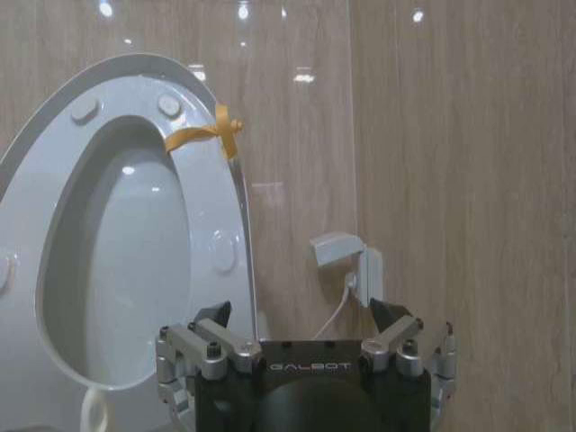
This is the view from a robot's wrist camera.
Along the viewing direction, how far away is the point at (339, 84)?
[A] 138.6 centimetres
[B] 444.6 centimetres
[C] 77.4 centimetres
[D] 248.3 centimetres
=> C
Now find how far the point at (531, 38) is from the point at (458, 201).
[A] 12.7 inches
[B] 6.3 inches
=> B
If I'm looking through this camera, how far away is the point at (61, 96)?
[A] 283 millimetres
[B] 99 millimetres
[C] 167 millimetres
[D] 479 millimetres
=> D
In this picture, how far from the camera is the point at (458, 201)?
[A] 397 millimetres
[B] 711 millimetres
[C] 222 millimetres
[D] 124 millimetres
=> A
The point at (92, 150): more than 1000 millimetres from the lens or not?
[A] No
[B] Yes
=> A
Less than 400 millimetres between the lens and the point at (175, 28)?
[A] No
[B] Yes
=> A
